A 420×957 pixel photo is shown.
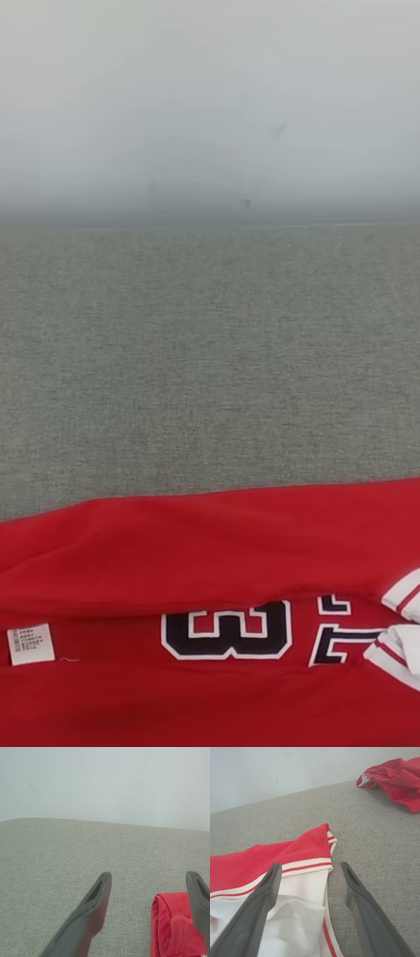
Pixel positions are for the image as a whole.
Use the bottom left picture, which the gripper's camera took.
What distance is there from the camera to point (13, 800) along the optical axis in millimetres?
638

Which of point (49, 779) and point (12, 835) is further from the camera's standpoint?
point (49, 779)

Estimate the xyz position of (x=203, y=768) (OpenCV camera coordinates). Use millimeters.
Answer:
(279, -241, 504)

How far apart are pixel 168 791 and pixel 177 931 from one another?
0.501m

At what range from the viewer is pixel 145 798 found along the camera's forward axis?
57.1 cm

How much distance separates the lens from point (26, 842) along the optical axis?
0.360 metres

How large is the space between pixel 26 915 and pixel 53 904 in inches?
1.12

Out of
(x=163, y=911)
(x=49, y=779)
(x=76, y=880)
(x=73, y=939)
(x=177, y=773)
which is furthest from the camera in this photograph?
(x=49, y=779)

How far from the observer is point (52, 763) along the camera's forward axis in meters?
0.574

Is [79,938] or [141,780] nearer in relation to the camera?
[79,938]

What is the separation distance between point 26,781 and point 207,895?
63.0cm

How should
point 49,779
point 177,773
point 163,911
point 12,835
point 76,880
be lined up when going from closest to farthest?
point 163,911
point 76,880
point 12,835
point 177,773
point 49,779

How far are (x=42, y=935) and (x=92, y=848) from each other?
16.7cm

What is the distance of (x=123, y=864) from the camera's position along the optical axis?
278 mm

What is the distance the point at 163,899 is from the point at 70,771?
0.500 metres

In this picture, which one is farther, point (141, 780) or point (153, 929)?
point (141, 780)

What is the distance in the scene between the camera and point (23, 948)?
0.183 meters

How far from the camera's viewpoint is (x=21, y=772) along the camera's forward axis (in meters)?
0.598

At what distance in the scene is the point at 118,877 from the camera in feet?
0.833

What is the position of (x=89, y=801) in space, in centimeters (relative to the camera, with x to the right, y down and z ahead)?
(-4.2, -15.1, 60.5)

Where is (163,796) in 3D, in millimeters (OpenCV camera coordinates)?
(177, -170, 559)

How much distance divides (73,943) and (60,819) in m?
0.429

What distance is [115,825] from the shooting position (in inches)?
16.80
